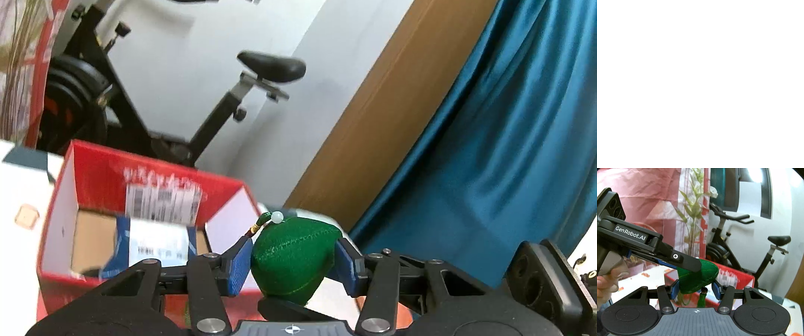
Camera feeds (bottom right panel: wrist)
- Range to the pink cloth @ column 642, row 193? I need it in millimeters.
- 375 mm
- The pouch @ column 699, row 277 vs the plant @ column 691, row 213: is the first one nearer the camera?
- yes
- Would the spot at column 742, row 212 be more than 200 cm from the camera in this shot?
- no
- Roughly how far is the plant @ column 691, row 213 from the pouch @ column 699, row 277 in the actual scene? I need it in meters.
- 0.703 m
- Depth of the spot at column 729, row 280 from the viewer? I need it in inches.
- 17.1 in
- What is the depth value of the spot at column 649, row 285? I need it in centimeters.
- 44.9 cm
